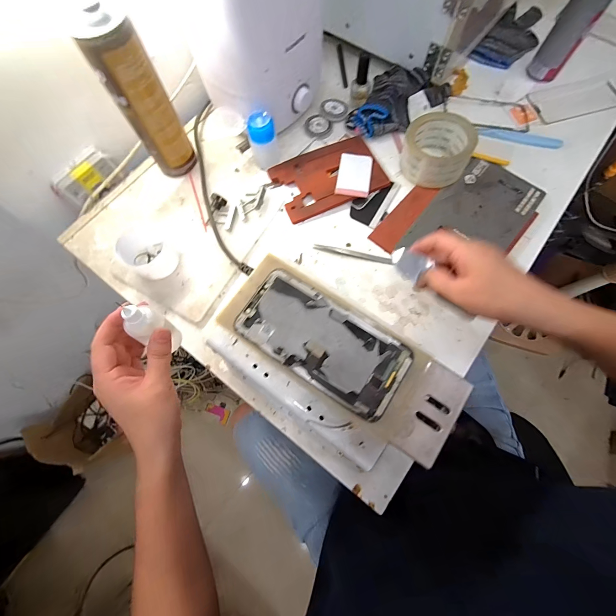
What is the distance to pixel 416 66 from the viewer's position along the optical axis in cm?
49.0

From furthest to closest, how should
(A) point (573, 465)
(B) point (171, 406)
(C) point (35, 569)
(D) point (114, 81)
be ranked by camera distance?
(A) point (573, 465), (C) point (35, 569), (D) point (114, 81), (B) point (171, 406)

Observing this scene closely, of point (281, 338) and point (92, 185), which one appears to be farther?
point (92, 185)

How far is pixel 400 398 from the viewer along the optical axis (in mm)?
228

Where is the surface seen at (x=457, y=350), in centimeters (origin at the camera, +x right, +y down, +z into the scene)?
(19.6, 5.6, 38.3)

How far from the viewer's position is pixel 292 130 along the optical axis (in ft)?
1.68

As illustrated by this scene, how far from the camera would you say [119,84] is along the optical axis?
0.34 metres

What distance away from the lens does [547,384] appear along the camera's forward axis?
1075 millimetres

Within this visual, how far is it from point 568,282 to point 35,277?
156.9cm

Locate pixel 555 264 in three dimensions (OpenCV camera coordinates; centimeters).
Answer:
(89.1, -15.7, 105.0)

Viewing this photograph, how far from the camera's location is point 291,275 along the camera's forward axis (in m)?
0.26

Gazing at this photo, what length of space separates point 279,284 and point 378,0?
0.52 m

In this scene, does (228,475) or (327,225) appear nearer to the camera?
(327,225)

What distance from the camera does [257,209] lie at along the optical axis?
446mm

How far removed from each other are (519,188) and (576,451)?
1.06m

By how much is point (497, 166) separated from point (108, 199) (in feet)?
2.06

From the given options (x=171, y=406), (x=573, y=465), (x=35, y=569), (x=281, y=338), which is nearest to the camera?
(x=281, y=338)

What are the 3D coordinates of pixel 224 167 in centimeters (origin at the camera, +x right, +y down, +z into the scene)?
(-13.9, -23.3, 48.2)

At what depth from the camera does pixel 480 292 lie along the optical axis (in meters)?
0.28

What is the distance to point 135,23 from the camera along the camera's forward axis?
397mm

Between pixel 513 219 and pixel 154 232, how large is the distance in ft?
1.75

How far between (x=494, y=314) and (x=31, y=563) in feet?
4.64

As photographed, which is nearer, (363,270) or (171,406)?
(171,406)
